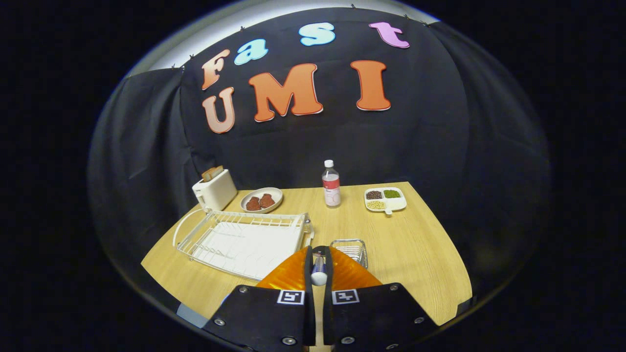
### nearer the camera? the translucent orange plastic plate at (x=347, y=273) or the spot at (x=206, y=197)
the translucent orange plastic plate at (x=347, y=273)

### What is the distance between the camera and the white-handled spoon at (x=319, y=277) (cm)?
9.2 cm

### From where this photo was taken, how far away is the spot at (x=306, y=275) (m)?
0.089 m

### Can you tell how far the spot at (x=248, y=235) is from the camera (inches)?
17.9 in

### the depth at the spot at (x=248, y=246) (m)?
0.409 m

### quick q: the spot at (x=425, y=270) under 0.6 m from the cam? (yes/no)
yes

